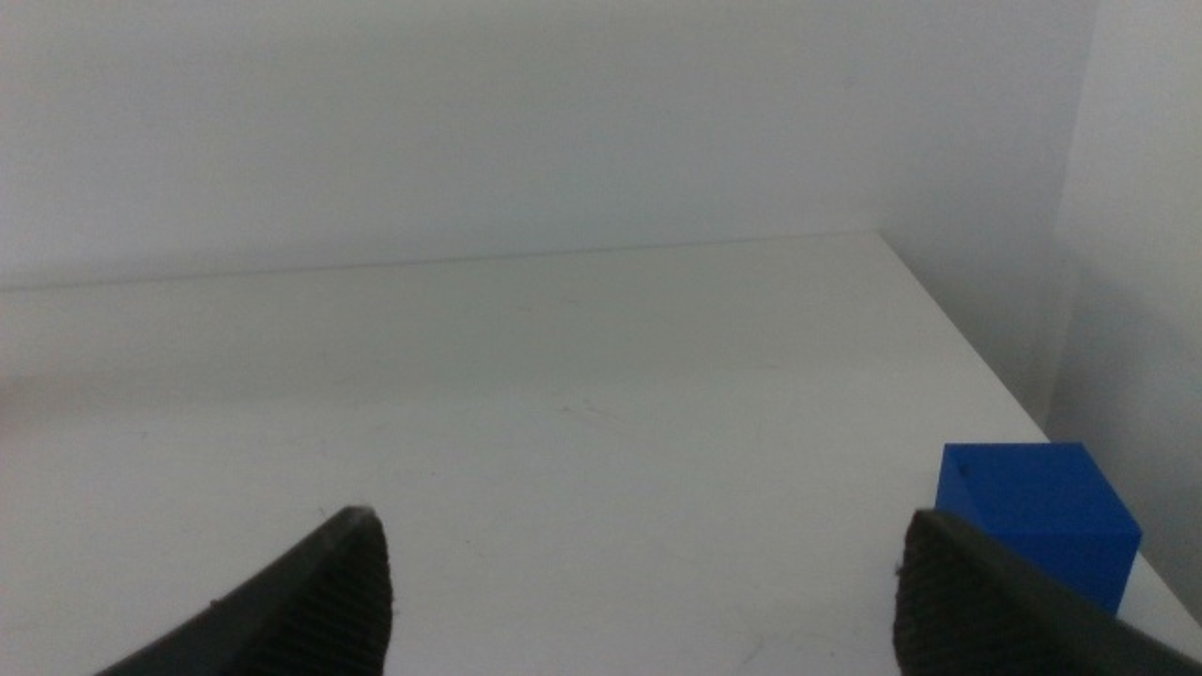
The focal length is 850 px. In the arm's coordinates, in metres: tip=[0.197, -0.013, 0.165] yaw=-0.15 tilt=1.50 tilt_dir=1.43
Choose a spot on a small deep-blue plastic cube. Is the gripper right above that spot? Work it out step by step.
Small deep-blue plastic cube: pixel (1037, 517)
Going straight down, the gripper lands: below the image
Error right in the image ≈ 0.130 m
Error up in the image ≈ 0.140 m
Image right, in the arm's axes = (cos(yaw), sin(yaw)) = (cos(-0.15), sin(-0.15)) = (0.989, -0.149)
Image up, in the arm's axes = (-sin(yaw), cos(yaw)) = (0.149, 0.989)
Move = error right × image right + error up × image up = 0.130 × (0.989, -0.149) + 0.140 × (0.149, 0.989) = (0.149, 0.119) m
Goal = tip + move = (0.197, -0.013) + (0.149, 0.119) = (0.346, 0.106) m
Distance to move = √(0.149² + 0.119²) = 0.191 m
Lined up (within 0.02 m)? 0.191 ≥ 0.02, so no
